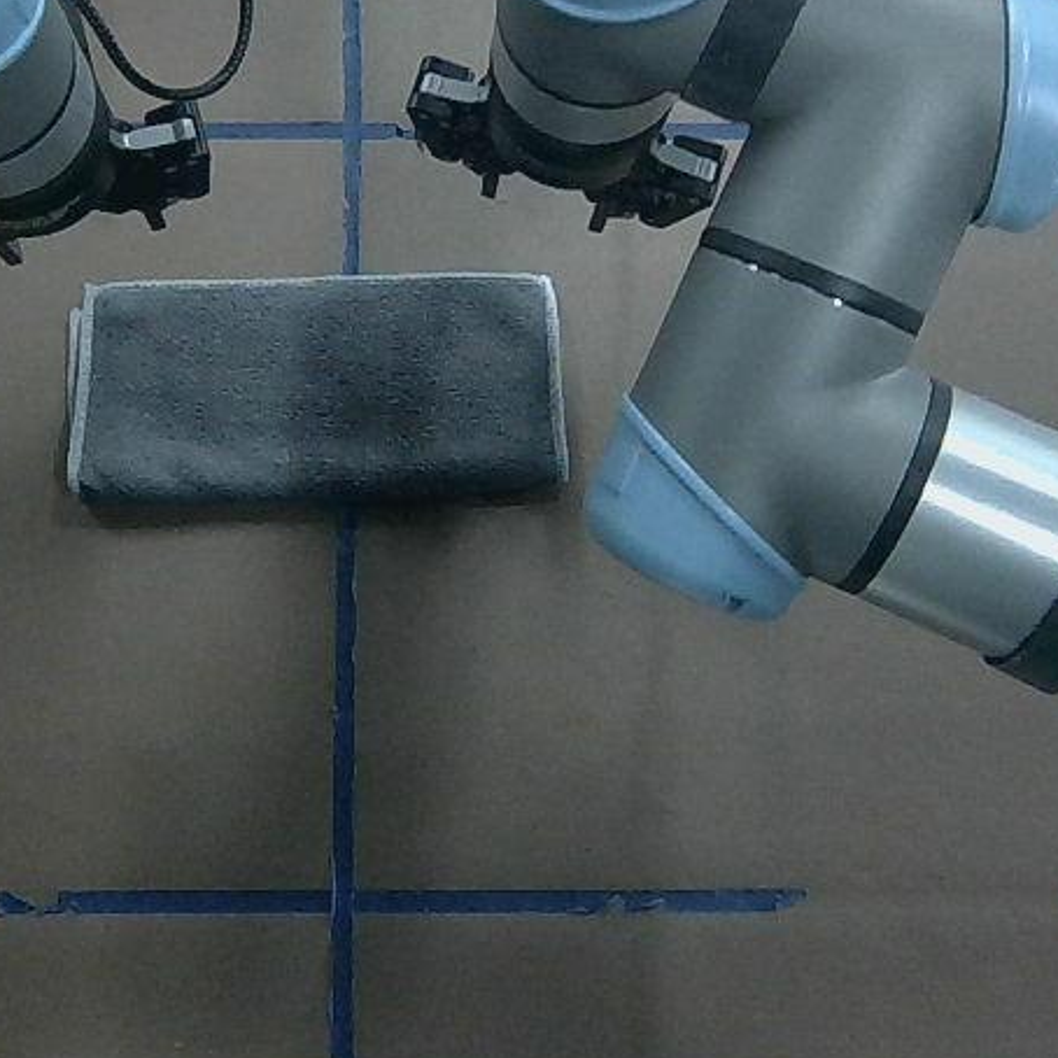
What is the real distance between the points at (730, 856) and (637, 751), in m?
0.063
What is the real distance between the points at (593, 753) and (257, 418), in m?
0.233
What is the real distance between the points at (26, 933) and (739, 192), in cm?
48.8
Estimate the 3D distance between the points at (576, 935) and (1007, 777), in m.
0.222
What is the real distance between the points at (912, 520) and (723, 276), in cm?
9.3
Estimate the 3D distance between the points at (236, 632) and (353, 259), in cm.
20.5
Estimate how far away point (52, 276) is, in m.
0.864
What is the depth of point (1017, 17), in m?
0.487
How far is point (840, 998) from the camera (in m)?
0.741
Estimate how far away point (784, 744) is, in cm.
78.5
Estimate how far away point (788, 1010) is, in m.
0.740
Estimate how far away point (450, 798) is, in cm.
76.8
